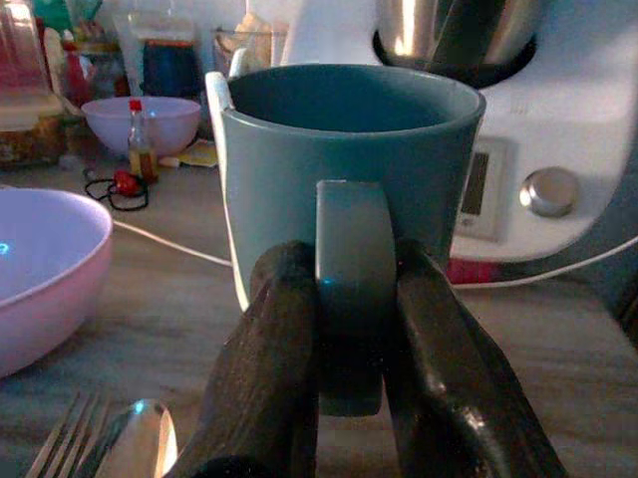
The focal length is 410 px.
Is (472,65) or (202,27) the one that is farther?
(202,27)

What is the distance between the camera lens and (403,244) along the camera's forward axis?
8.9 centimetres

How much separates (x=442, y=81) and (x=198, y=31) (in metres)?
0.596

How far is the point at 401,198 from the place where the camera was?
94mm

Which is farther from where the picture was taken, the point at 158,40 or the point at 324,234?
the point at 158,40

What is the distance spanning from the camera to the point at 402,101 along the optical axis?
15.2cm

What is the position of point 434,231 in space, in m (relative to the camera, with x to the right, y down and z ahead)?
(0.031, 0.000, 0.108)

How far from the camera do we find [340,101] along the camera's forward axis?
0.158 metres

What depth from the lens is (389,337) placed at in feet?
0.246

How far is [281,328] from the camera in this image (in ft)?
0.206

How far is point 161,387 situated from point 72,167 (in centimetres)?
40.7

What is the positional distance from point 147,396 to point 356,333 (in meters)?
0.174

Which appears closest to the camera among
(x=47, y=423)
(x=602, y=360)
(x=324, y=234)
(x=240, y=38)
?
(x=324, y=234)

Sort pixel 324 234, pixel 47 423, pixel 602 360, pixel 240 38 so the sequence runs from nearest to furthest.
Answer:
pixel 324 234, pixel 47 423, pixel 602 360, pixel 240 38

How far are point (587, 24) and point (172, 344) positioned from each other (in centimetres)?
35.4

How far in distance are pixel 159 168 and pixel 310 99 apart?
42.0cm

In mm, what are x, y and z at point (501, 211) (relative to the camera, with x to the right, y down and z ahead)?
(129, -15, 283)

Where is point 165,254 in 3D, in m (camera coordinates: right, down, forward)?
(-0.130, 0.019, 0.344)

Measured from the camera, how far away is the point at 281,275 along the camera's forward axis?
0.245 ft

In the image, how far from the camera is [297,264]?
3.10 inches

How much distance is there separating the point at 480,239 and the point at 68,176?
18.38 inches

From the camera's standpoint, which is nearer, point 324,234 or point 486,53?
point 324,234

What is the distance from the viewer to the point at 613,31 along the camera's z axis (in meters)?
0.280
